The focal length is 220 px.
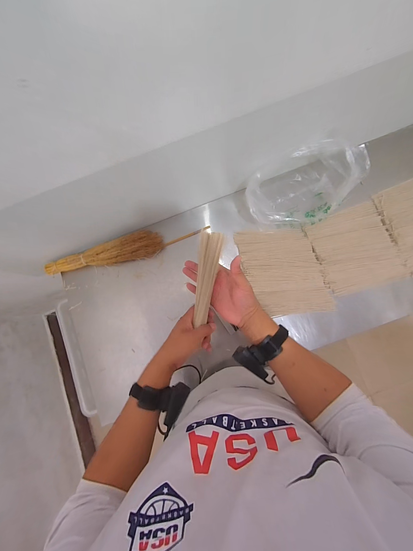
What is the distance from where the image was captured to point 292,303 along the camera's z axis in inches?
28.27

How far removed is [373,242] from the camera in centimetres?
72.0

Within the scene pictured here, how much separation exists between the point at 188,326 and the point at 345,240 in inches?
24.82

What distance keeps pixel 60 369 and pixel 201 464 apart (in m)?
1.522

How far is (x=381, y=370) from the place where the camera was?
1.474m

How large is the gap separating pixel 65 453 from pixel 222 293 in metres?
1.395

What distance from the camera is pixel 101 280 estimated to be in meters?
0.769

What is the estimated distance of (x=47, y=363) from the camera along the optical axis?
132.6 cm

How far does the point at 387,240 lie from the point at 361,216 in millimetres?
113

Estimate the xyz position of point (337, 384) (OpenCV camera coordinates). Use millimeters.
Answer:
(216, 180, 355)

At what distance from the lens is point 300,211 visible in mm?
755

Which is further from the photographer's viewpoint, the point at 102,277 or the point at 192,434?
the point at 102,277

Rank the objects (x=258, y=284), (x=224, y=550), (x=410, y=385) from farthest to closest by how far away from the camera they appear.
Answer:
(x=410, y=385)
(x=258, y=284)
(x=224, y=550)

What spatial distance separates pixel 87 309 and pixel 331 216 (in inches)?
35.63

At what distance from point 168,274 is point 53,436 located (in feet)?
3.788

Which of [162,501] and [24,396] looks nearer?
[162,501]

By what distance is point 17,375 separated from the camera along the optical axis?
1.148 m

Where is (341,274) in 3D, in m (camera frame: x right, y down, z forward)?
(0.450, -0.004, 0.716)

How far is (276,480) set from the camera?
0.213 m

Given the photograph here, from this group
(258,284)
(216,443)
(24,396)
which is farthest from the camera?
(24,396)

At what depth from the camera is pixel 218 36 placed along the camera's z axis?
575mm

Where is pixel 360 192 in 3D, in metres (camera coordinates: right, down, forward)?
(0.535, -0.290, 0.749)

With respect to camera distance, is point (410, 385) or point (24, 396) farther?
point (410, 385)
